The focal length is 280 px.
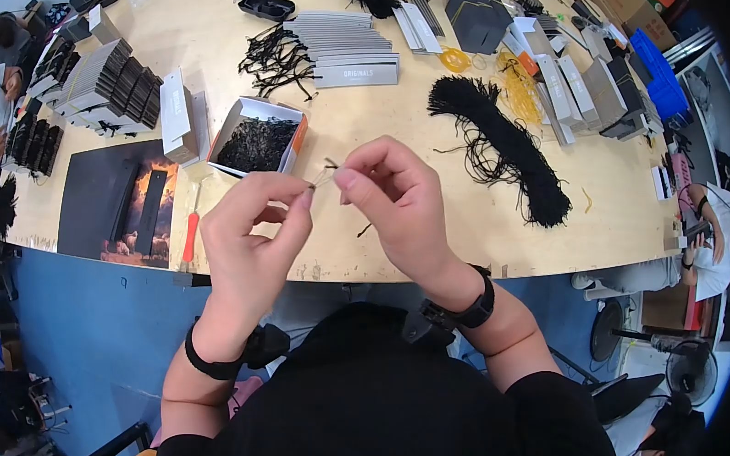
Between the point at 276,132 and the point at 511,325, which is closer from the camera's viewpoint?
the point at 511,325

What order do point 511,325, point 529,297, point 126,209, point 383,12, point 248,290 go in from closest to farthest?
point 248,290, point 511,325, point 126,209, point 383,12, point 529,297

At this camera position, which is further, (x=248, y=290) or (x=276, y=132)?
(x=276, y=132)

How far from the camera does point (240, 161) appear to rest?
338 mm

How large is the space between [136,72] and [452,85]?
0.479 meters

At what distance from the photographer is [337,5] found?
0.412 m

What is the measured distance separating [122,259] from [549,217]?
0.669 metres

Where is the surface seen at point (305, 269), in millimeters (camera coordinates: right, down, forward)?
(-72, 51, 339)

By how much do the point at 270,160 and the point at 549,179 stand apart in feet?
1.442

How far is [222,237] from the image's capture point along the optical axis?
0.160 m

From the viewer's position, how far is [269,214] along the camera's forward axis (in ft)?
0.734

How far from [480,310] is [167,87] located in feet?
1.578

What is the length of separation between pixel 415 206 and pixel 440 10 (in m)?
0.507

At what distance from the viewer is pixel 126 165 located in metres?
0.305

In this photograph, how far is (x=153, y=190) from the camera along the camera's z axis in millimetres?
322

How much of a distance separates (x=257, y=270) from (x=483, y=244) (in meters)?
0.313

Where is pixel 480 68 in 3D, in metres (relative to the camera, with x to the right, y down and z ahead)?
(0.217, -0.279, 0.416)

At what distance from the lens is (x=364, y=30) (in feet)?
1.221

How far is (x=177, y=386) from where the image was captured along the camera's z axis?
0.720 ft

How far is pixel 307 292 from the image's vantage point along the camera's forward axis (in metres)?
0.480

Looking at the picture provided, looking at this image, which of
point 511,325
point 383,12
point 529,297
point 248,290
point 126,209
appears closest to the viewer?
point 248,290

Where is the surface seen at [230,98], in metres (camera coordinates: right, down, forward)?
(-0.197, -0.196, 0.356)
